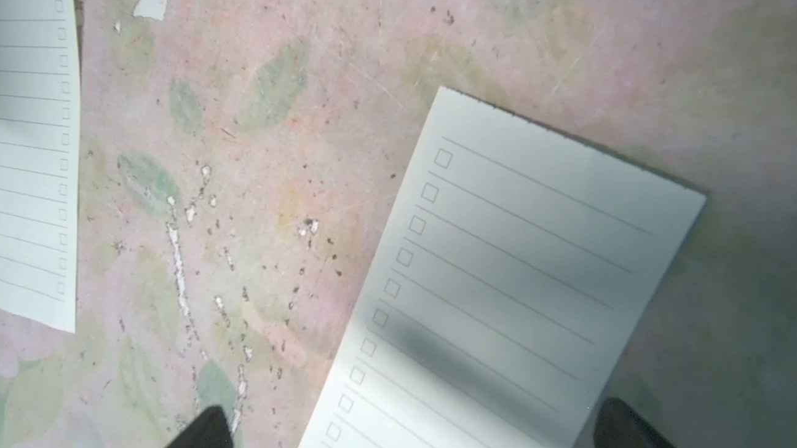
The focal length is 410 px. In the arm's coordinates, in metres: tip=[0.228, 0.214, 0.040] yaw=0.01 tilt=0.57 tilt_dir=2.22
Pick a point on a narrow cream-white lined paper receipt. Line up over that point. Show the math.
Narrow cream-white lined paper receipt: pixel (534, 235)
Spot straight below the gripper: (439, 367)
Offset right in the image: about 0.025 m
Offset up in the image: about 0.038 m
Image right, in the arm's axes = (cos(yaw), sin(yaw)) = (cos(0.01), sin(0.01)) = (1.000, 0.010)
Image up, in the arm's axes = (-sin(yaw), cos(yaw)) = (-0.010, 1.000)
Move = offset right * image right + offset up * image up = 0.025 * (1.000, 0.010) + 0.038 * (-0.010, 1.000) = (0.025, 0.038) m
Goal = tip + move = (0.228, 0.214) + (0.025, 0.038) = (0.253, 0.252) m
Distance to move = sqrt(0.025^2 + 0.038^2) = 0.045 m
Lined up before the move (within 0.02 m)? 0.045 >= 0.02, so no
